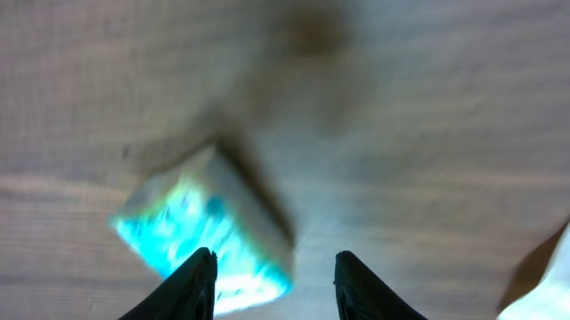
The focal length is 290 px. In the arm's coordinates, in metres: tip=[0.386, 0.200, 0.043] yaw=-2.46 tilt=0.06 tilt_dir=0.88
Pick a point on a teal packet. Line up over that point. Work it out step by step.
Teal packet: pixel (192, 210)
Spot straight below the gripper: (288, 189)
Gap right in the image ≈ -0.035 m
Gap up in the image ≈ 0.009 m (as if seen from straight overhead; perspective puts the point's pixel below the landing spot)
Image right, in the arm's axes = (cos(yaw), sin(yaw)) = (cos(-2.46), sin(-2.46)) = (-0.777, -0.630)
Image up, in the arm's axes = (-sin(yaw), cos(yaw)) = (0.630, -0.777)
Move = gap right × image right + gap up × image up = -0.035 × (-0.777, -0.630) + 0.009 × (0.630, -0.777) = (0.033, 0.015) m
Goal = tip + move = (0.386, 0.200) + (0.033, 0.015) = (0.419, 0.215) m
Length of the move = √(0.033² + 0.015²) = 0.036 m
Lined up before the move (within 0.02 m)? 0.036 ≥ 0.02, so no
